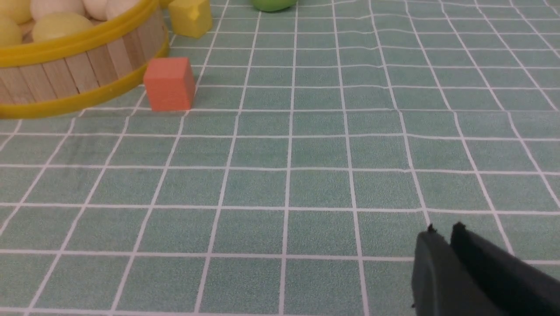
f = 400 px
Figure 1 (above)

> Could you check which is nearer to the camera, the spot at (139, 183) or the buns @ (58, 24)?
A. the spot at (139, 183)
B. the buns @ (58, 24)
A. the spot at (139, 183)
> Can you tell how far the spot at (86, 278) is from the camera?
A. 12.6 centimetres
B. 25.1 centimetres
B. 25.1 centimetres
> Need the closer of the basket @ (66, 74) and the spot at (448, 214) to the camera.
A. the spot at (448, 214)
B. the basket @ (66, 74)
A. the spot at (448, 214)
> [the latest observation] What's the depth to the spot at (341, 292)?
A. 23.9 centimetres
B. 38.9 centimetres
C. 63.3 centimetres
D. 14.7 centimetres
A. 23.9 centimetres
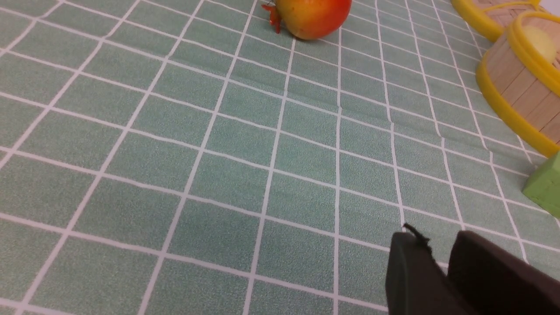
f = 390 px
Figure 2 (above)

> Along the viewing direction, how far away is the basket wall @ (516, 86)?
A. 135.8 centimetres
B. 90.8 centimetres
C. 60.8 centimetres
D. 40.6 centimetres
D. 40.6 centimetres
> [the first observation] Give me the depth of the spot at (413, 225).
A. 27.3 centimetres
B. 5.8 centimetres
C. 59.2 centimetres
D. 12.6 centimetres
A. 27.3 centimetres
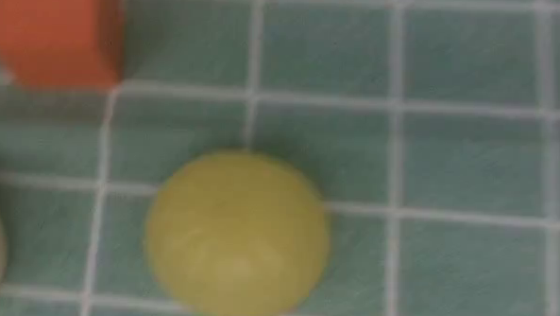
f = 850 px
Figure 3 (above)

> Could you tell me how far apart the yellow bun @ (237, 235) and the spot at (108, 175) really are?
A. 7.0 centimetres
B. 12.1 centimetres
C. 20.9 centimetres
A. 7.0 centimetres
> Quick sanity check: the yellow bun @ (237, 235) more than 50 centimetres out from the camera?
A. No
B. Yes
A. No
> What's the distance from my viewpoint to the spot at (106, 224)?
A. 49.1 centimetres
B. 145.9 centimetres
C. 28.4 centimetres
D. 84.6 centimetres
C. 28.4 centimetres
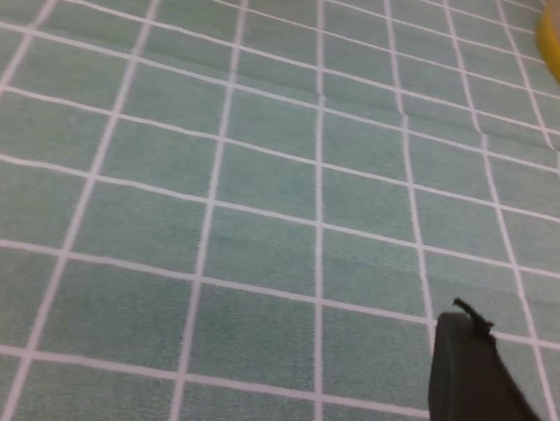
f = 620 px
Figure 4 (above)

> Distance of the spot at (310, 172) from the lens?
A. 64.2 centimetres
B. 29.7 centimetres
B. 29.7 centimetres
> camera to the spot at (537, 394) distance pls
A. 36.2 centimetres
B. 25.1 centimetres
B. 25.1 centimetres
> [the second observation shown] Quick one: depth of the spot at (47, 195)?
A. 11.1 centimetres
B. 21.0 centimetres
B. 21.0 centimetres
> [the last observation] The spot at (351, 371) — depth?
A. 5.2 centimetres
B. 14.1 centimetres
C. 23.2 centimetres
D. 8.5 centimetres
C. 23.2 centimetres
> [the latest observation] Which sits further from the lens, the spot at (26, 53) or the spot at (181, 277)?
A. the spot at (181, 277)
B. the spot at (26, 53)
B. the spot at (26, 53)
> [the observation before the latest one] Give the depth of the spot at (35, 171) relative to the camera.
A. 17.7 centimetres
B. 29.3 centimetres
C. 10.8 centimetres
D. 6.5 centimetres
B. 29.3 centimetres
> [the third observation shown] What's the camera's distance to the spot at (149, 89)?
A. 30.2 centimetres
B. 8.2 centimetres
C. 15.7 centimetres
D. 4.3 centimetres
A. 30.2 centimetres
